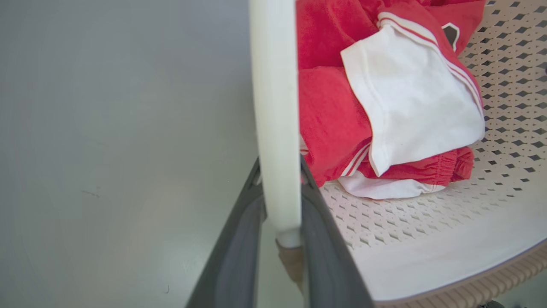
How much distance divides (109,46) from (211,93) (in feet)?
0.378

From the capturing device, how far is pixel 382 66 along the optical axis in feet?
0.504

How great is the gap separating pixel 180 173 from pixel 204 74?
11.9 centimetres

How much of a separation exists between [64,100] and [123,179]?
0.098 m

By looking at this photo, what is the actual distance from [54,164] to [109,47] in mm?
134

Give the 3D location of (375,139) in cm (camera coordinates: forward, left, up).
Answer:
(16.4, -8.2, 0.6)

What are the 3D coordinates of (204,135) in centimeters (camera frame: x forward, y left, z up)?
(24.3, 8.0, 1.4)

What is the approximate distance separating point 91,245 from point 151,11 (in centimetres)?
26.3

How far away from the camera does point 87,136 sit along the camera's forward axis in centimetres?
20.8

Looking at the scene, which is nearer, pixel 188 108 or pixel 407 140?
pixel 407 140

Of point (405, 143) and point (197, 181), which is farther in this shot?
point (197, 181)

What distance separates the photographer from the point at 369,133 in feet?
0.535

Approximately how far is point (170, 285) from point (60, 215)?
0.458 feet

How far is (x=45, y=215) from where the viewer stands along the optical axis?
7.71 inches

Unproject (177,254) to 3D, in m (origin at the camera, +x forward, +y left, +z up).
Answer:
(0.239, 0.111, -0.127)

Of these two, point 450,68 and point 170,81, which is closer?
point 450,68

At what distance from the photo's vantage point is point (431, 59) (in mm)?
149

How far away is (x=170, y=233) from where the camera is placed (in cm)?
23.6

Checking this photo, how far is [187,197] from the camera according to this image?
0.793 ft

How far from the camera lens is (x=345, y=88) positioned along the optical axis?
153mm

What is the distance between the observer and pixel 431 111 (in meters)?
0.161
